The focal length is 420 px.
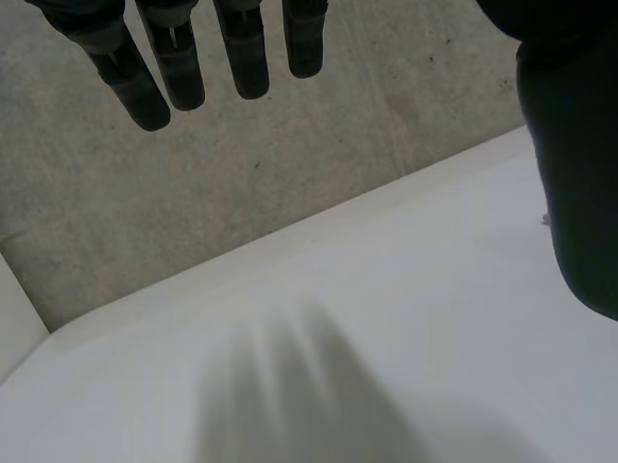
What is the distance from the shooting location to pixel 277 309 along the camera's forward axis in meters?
0.355

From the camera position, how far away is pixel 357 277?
0.355 meters

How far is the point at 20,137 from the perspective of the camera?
536mm

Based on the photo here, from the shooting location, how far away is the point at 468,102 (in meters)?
0.651

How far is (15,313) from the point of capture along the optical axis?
1.684 ft

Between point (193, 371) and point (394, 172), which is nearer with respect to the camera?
point (193, 371)

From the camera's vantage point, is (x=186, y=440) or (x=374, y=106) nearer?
(x=186, y=440)

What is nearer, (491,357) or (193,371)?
(491,357)

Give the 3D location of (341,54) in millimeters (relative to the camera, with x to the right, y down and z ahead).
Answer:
(47, -255, 598)

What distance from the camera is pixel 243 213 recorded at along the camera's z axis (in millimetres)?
610

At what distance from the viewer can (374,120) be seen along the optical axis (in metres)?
0.626

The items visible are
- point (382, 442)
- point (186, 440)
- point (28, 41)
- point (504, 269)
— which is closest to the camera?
point (382, 442)

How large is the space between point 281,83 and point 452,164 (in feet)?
0.894

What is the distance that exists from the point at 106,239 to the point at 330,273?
357mm

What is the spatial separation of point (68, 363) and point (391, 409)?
1.167ft

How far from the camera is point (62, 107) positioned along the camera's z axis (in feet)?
1.767

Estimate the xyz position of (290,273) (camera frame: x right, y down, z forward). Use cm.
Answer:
(-1.9, 4.3, 42.6)

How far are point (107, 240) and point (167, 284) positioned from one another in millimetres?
105

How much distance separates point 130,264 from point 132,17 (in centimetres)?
32.9

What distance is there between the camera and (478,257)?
0.310 meters

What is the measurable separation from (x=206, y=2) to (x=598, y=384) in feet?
1.925

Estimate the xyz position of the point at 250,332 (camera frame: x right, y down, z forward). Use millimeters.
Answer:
(-47, 81, 334)

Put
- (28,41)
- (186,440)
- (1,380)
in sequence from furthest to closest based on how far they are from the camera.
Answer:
1. (28,41)
2. (1,380)
3. (186,440)
